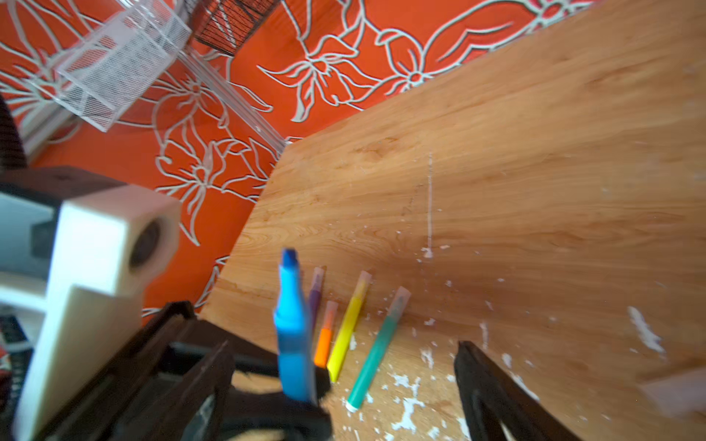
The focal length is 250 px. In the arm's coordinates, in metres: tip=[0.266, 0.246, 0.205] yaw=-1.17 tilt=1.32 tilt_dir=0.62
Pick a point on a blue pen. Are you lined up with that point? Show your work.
Blue pen: at (298, 322)
Spot straight below the gripper: (495, 419)
Gap right in the picture ~ -0.046 m
Gap up in the picture ~ 0.028 m
Picture right, in the arm's axes = (cos(yaw), sin(yaw)) = (cos(-1.17), sin(-1.17)) = (0.390, -0.921)
Picture up, in the arm's axes = (-sin(yaw), cos(yaw)) = (0.921, 0.390)
Move = gap right * picture right + gap up * picture up = -0.046 * (0.390, -0.921) + 0.028 * (0.921, 0.390) = (0.008, 0.053) m
Goal = tip + move = (0.266, 0.246) + (0.008, 0.053) = (0.274, 0.299) m
Length of the move = sqrt(0.008**2 + 0.053**2) = 0.054 m
Lined up (within 0.02 m)? 0.054 >= 0.02, so no
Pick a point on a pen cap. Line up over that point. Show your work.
Pen cap: at (403, 294)
Spot straight below the gripper: (495, 419)
Gap right in the picture ~ -0.057 m
Gap up in the picture ~ 0.114 m
Picture right, in the arm's axes = (cos(yaw), sin(yaw)) = (cos(-1.17), sin(-1.17)) = (0.390, -0.921)
Picture up, in the arm's axes = (-sin(yaw), cos(yaw)) = (0.921, 0.390)
Move = gap right * picture right + gap up * picture up = -0.057 * (0.390, -0.921) + 0.114 * (0.921, 0.390) = (0.083, 0.097) m
Goal = tip + move = (0.266, 0.246) + (0.083, 0.097) = (0.349, 0.343) m
Length of the move = sqrt(0.083**2 + 0.097**2) = 0.128 m
Lined up to begin with (within 0.02 m)? 0.128 >= 0.02, so no
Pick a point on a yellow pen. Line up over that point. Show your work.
Yellow pen: at (339, 351)
Spot straight below the gripper: (495, 419)
Gap right in the picture ~ -0.152 m
Gap up in the picture ~ 0.072 m
Picture right, in the arm's axes = (cos(yaw), sin(yaw)) = (cos(-1.17), sin(-1.17)) = (0.390, -0.921)
Picture up, in the arm's axes = (-sin(yaw), cos(yaw)) = (0.921, 0.390)
Move = gap right * picture right + gap up * picture up = -0.152 * (0.390, -0.921) + 0.072 * (0.921, 0.390) = (0.007, 0.168) m
Goal = tip + move = (0.266, 0.246) + (0.007, 0.168) = (0.273, 0.414) m
Length of the move = sqrt(0.007**2 + 0.168**2) = 0.168 m
Lined up to begin with (within 0.02 m)? 0.168 >= 0.02, so no
